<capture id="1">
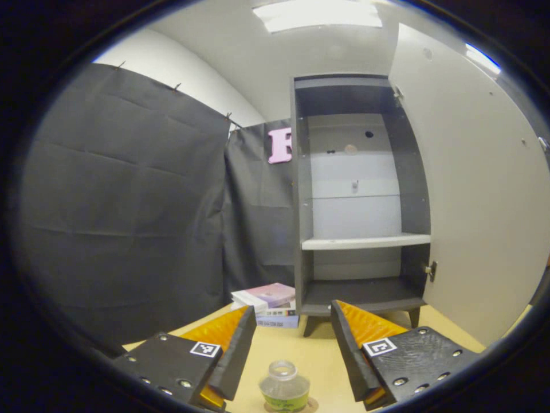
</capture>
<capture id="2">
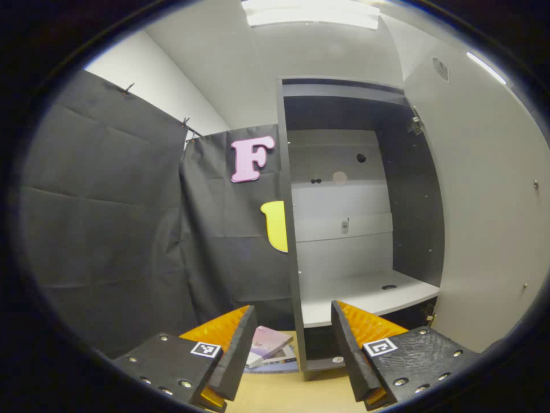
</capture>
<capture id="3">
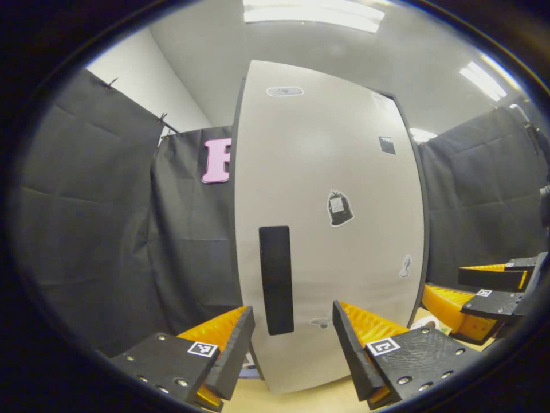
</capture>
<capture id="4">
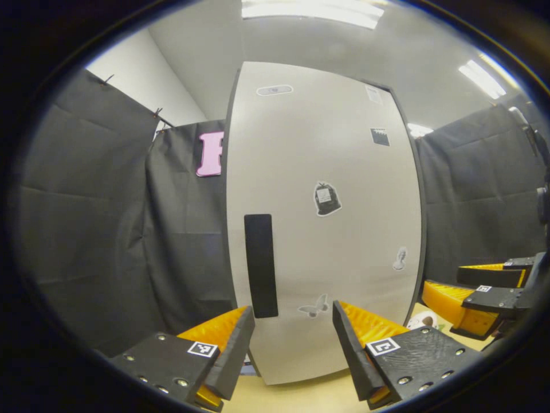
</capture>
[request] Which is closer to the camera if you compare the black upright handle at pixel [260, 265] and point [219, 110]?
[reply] black upright handle at pixel [260, 265]
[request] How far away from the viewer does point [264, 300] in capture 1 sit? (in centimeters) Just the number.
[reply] 58.8
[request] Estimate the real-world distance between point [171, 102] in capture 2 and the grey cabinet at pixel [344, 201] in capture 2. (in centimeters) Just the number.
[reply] 178.6
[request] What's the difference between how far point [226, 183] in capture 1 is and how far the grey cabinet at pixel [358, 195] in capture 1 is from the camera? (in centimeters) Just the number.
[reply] 57.2
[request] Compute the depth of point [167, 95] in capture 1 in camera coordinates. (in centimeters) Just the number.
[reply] 84.8
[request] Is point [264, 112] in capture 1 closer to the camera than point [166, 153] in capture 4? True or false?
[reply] False
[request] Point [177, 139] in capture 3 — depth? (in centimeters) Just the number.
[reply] 104.9
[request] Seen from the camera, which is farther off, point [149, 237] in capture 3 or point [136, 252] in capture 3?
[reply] point [149, 237] in capture 3
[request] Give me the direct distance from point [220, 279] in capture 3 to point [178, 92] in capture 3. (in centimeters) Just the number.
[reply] 220.0
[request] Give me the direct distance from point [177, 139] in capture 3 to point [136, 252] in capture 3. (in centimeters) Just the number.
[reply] 84.5
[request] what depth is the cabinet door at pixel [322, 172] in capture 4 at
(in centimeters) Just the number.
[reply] 29.4
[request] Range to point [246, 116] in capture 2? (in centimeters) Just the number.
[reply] 249.1
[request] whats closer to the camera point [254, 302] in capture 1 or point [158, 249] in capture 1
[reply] point [254, 302] in capture 1
